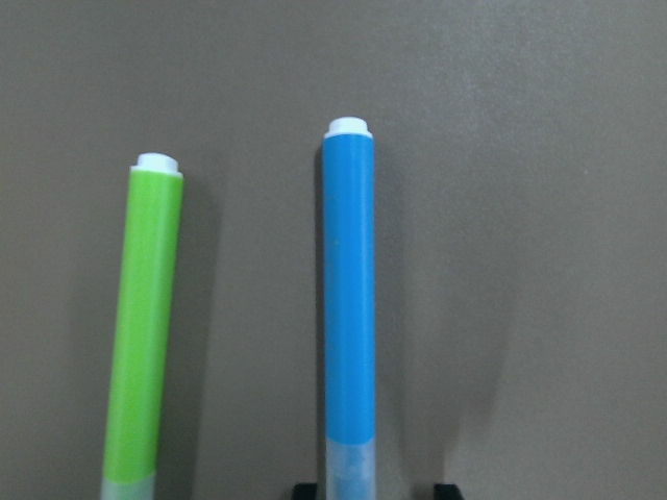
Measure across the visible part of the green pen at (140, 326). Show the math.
Real size ~ 1.5 cm
Edges: (115, 325), (167, 329)
Size in the image = sqrt((167 - 115)**2 + (329 - 325)**2) = 52 px
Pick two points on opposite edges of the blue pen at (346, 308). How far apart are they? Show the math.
Real size ~ 1.5 cm
Edges: (325, 308), (374, 308)
Size in the image = 374 - 325 = 49 px
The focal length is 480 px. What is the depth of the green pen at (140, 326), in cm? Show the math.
Distance = focal length * real size / size in the image = 480 * 1.5 / 52 = 13.8 cm
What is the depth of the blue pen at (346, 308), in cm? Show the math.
Distance = focal length * real size / size in the image = 480 * 1.5 / 49 = 14.7 cm
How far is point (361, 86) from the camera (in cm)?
15.8
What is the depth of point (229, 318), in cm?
15.6
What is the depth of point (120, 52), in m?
0.16
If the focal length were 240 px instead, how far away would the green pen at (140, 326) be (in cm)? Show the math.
Distance = focal length * real size / size in the image = 240 * 1.5 / 52 = 6.9 cm
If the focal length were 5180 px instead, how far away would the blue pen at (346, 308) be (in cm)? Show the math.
Distance = focal length * real size / size in the image = 5180 * 1.5 / 49 = 158.6 cm
